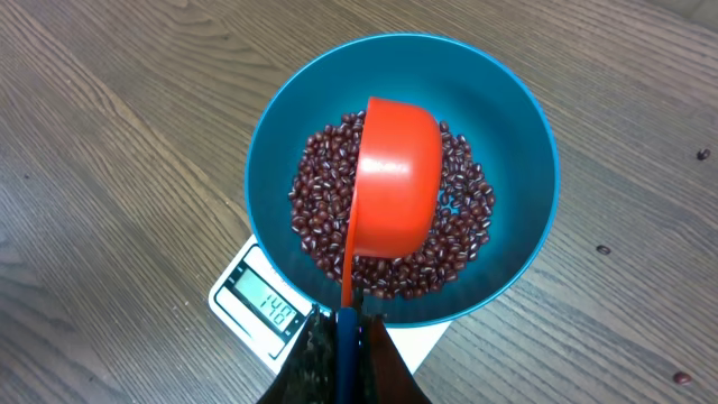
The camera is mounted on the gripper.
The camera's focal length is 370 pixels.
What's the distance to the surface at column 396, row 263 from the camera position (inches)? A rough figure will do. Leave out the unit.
9

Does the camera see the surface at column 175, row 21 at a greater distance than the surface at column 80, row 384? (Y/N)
Y

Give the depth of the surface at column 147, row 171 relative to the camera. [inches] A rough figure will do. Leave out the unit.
13

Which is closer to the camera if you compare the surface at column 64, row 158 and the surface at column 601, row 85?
surface at column 601, row 85

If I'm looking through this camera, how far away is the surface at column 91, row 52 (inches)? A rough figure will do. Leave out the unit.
15

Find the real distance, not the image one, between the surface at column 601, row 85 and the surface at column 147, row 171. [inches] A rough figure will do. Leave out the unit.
16

